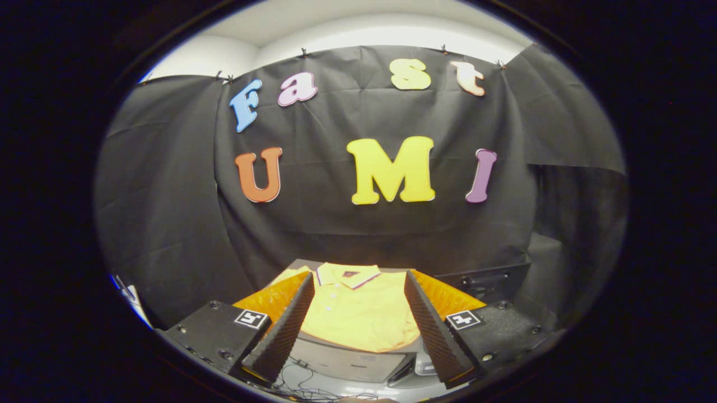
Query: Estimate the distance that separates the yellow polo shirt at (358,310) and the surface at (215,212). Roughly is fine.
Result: 96 centimetres
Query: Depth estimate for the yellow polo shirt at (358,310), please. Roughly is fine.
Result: 28 centimetres
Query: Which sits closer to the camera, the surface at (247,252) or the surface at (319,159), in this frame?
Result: the surface at (319,159)
